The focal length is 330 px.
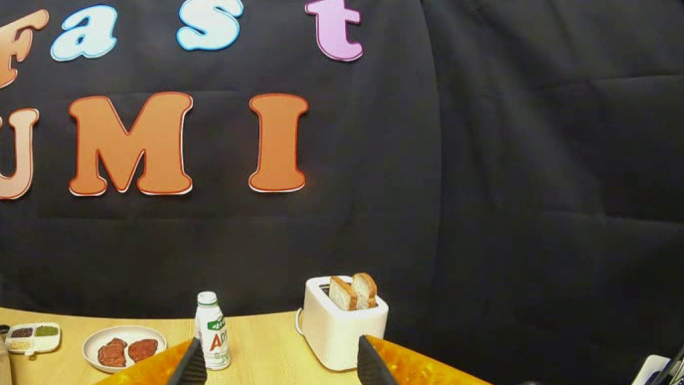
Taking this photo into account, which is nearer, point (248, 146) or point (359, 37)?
point (248, 146)

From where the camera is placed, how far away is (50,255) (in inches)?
23.38

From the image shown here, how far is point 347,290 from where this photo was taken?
56.0 centimetres

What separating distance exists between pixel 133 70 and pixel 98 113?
171mm

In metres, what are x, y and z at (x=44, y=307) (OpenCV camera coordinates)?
(-0.894, 0.415, 0.580)

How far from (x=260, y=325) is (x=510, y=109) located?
95.6cm

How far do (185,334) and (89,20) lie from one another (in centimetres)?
106.0

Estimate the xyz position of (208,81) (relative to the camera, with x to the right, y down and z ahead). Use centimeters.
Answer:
(-35.5, -35.7, 76.7)

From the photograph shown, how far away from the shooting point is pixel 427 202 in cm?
106.1

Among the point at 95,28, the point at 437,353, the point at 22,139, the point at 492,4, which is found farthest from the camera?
the point at 437,353

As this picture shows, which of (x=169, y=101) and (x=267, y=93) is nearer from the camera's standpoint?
(x=169, y=101)

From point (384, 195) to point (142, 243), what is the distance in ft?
2.433

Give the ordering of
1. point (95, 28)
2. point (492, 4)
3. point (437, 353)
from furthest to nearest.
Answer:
point (437, 353) → point (492, 4) → point (95, 28)

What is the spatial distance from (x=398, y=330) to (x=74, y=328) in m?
1.057

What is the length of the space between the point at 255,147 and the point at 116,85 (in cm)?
45.3

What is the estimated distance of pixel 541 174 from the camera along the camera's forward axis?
0.722 metres

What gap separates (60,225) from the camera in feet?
1.995

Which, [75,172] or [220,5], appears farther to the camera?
[220,5]

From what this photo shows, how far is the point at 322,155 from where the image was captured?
916 millimetres

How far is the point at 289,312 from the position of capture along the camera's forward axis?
0.794m

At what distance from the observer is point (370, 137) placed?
0.970 metres

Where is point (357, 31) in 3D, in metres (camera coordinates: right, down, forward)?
(0.080, -0.610, 0.938)

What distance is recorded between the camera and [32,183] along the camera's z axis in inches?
21.88
